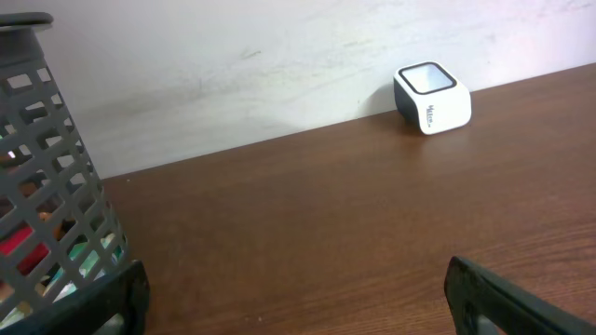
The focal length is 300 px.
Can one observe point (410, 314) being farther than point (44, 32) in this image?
No

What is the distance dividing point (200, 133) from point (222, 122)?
0.05 meters

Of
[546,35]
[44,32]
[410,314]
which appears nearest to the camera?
[410,314]

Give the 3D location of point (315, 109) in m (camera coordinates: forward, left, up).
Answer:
(0.618, -0.033, 0.120)

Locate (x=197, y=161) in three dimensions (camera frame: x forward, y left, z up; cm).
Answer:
(62.1, 20.8, 1.4)

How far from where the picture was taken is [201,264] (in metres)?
0.36

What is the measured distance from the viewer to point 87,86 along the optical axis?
1.853ft

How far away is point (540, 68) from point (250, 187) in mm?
627

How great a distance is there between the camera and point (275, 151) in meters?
0.58

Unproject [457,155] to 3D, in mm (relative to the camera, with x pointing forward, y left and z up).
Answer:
(439, -231, 18)

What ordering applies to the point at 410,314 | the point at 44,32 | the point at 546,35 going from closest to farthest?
the point at 410,314, the point at 44,32, the point at 546,35

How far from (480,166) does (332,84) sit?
0.31 metres

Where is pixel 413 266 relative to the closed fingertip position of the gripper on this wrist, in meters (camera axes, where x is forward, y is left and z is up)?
(0.199, -0.112, -0.062)

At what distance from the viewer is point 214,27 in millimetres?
532

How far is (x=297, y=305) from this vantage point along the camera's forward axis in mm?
285

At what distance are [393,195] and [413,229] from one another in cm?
6.6

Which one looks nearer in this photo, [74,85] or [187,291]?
[187,291]

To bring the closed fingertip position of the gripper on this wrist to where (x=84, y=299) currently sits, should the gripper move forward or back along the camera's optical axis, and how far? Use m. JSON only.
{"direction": "back", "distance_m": 0.026}

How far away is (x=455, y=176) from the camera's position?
0.40 meters

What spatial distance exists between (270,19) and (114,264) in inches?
17.63

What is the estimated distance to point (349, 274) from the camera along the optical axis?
301 mm

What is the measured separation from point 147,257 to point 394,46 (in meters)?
0.54

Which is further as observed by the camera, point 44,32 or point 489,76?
point 489,76

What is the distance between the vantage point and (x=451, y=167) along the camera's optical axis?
420 millimetres

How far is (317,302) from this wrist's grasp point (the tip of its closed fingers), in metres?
0.21

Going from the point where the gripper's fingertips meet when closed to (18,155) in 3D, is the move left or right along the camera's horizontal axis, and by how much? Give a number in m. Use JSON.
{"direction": "left", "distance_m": 0.216}

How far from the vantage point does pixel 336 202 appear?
407 millimetres
